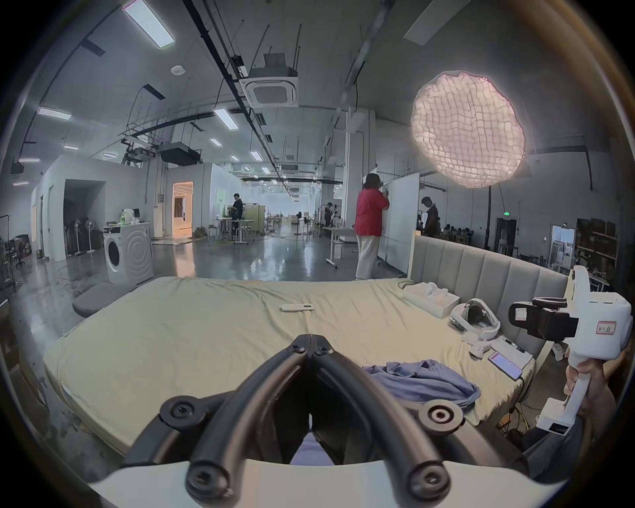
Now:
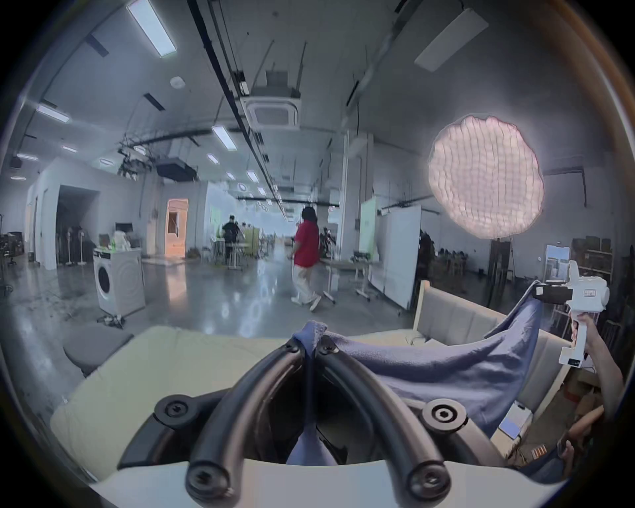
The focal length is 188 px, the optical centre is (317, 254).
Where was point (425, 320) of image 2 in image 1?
[417, 268]
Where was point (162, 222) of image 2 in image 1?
[168, 205]
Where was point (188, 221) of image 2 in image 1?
[194, 202]
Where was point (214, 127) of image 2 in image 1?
[215, 110]
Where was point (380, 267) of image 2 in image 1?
[382, 236]
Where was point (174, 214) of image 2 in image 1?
[179, 199]
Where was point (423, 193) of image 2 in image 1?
[428, 169]
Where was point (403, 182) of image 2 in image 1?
[408, 158]
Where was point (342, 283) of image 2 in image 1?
[345, 253]
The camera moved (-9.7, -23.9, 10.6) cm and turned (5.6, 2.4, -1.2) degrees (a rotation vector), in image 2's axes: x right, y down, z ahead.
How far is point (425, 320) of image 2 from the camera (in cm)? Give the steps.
In image 1: (417, 268)
Lens distortion: too large to triangulate
Depth ≈ 117.9 cm
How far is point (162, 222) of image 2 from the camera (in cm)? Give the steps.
In image 1: (168, 205)
Lens distortion: too large to triangulate
Depth ≈ 562.8 cm
